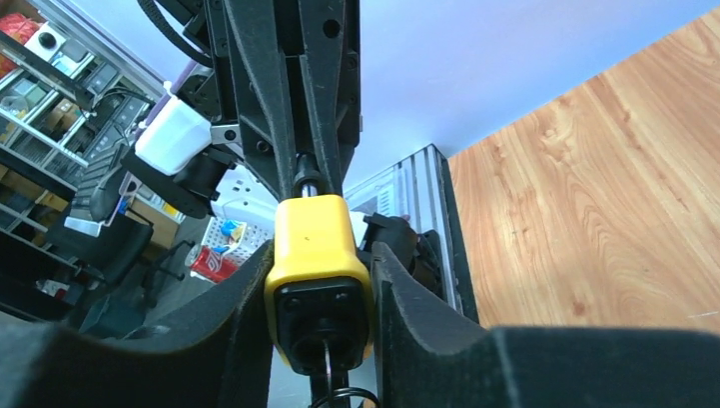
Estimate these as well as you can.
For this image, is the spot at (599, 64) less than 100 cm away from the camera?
yes
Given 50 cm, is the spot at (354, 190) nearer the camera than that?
no
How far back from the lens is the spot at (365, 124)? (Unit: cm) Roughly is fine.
Close to 80 cm.
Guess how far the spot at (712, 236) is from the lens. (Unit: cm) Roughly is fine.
Maybe 43 cm.
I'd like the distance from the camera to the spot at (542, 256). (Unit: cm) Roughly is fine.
Looks like 54 cm.
